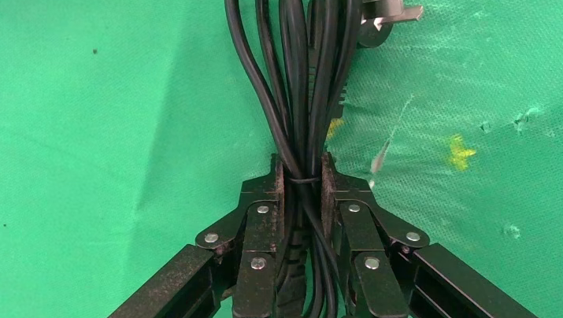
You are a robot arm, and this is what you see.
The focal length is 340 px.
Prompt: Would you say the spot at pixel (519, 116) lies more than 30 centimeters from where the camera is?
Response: No.

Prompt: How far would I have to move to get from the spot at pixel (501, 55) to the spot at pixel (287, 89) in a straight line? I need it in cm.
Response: 9.2

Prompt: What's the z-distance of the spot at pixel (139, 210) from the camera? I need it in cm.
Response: 20.5

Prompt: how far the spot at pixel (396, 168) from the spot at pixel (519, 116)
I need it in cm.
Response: 5.5

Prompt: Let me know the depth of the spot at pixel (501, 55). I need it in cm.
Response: 14.5

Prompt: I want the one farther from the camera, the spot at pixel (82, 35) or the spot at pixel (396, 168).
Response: spot at pixel (82, 35)

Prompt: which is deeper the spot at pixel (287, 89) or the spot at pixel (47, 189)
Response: spot at pixel (47, 189)

